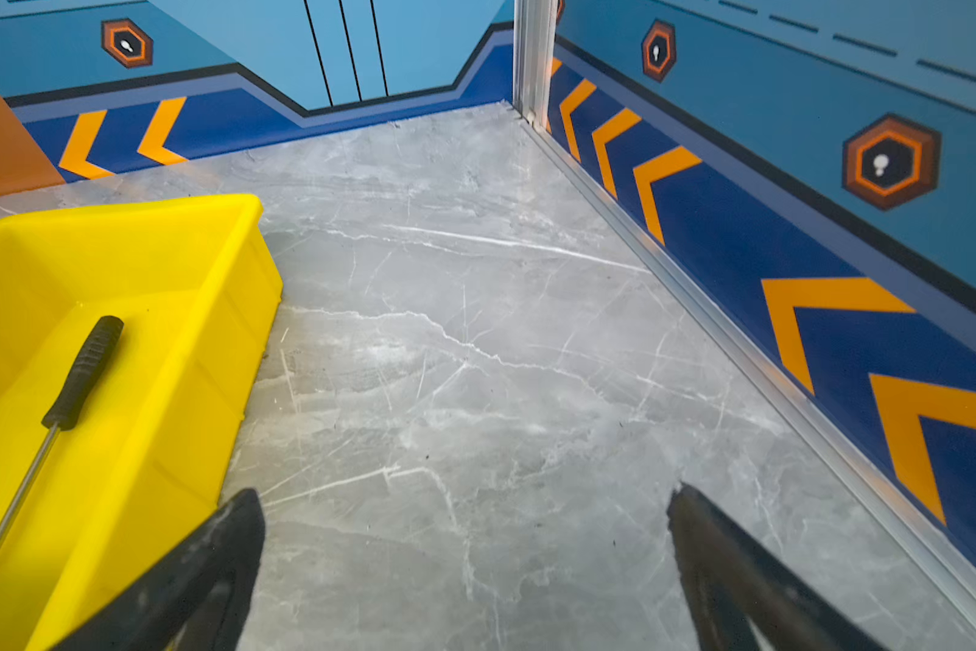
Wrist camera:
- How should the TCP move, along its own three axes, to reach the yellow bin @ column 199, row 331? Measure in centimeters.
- Measured from the fingertips in the end effector's frame, the yellow bin @ column 199, row 331 lies 13.1 centimeters to the left, 2.0 centimeters down and 10.2 centimeters forward.
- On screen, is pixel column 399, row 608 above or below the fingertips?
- In the shot, pixel column 399, row 608 is below the fingertips.
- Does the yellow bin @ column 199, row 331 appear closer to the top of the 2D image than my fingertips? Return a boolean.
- True.
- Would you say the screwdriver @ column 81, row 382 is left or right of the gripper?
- Left, judging by the image.
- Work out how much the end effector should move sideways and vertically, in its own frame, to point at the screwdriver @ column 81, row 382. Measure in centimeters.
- The gripper should go 23.7 centimeters to the left and 7.5 centimeters down.
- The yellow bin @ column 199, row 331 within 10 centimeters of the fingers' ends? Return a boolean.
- false
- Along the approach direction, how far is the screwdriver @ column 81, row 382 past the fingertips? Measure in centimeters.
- About 13.1 centimeters along the axis.
